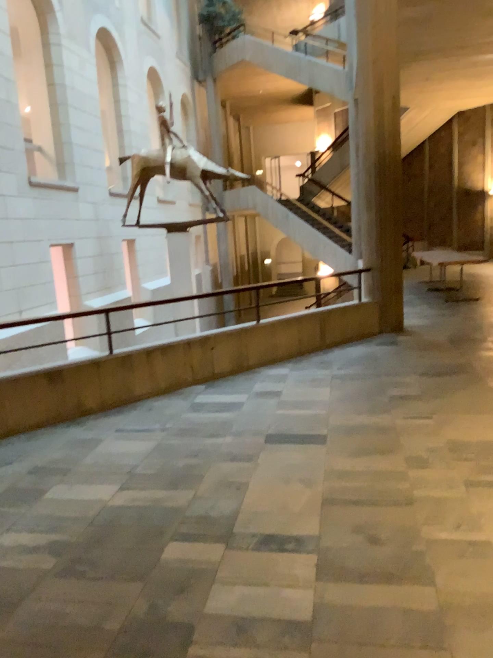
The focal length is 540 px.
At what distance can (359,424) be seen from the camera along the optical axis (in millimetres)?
4188

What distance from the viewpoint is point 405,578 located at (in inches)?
93.0

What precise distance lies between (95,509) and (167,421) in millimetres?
1429

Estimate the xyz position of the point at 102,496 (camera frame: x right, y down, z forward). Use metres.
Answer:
(-0.88, 1.02, 3.29)

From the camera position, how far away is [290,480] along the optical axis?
3.35 metres

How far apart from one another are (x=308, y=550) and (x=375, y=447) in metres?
1.31

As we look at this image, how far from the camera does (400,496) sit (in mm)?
3066

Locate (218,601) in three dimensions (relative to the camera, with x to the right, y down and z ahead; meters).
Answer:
(-0.12, 1.15, 2.29)

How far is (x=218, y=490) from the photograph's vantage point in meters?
3.27

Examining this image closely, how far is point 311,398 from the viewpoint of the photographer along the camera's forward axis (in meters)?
4.86

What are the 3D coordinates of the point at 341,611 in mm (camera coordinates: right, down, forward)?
(378, 1145, 2186)

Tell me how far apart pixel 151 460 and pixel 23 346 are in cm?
178

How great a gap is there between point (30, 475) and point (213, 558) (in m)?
1.68

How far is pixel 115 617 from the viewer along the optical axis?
7.33 ft

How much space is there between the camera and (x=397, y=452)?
12.0 ft

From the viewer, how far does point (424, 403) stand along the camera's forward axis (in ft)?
14.8

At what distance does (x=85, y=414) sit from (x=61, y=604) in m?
2.66

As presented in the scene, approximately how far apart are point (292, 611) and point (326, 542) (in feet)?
1.70
